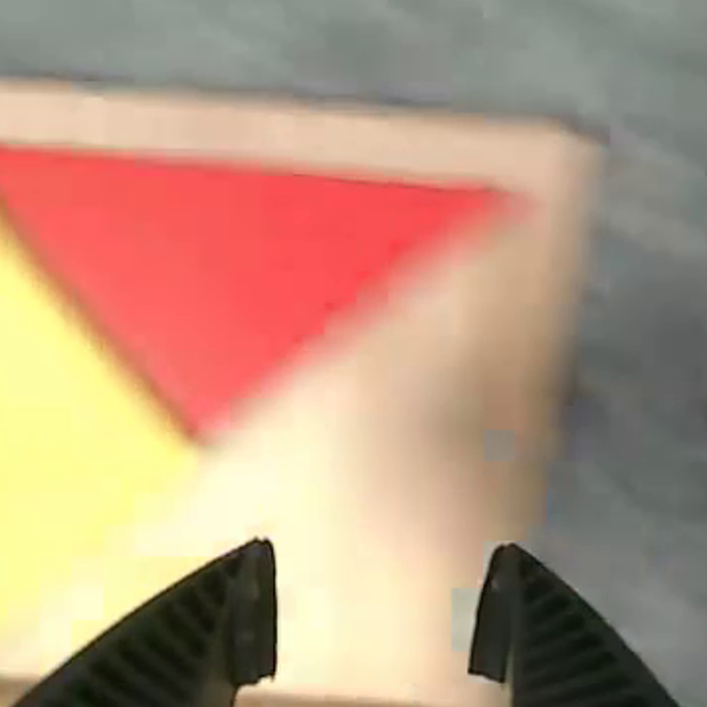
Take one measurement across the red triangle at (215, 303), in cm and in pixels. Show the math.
Physical size: about 4.8 cm
Opposite edges: (204, 432), (228, 164)
Size in pixels = sqrt((228 - 204)^2 + (432 - 164)^2) = 269 px
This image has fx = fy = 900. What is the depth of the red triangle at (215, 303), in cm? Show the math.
Distance = focal length * physical size / size in pixels = 900 * 4.8 / 269 = 16.1 cm
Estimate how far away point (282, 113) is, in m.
0.154
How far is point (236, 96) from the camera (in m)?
0.161
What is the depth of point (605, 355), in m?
0.168
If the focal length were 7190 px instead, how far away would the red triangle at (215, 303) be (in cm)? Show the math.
Distance = focal length * physical size / size in pixels = 7190 * 4.8 / 269 = 128.3 cm
